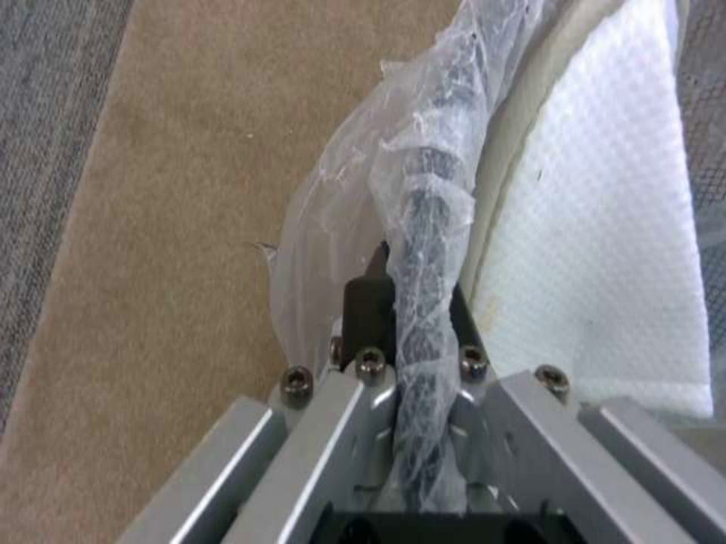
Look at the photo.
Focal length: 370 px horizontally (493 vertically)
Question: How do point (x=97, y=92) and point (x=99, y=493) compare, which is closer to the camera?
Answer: point (x=99, y=493)

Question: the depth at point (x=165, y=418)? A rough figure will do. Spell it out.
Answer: three hundred fifty-eight millimetres

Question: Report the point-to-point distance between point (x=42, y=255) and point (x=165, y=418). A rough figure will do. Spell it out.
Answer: one hundred seventy-six millimetres

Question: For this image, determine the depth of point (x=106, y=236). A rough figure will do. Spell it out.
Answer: three hundred eighty millimetres

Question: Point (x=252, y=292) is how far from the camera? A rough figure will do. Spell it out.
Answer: three hundred ninety-six millimetres

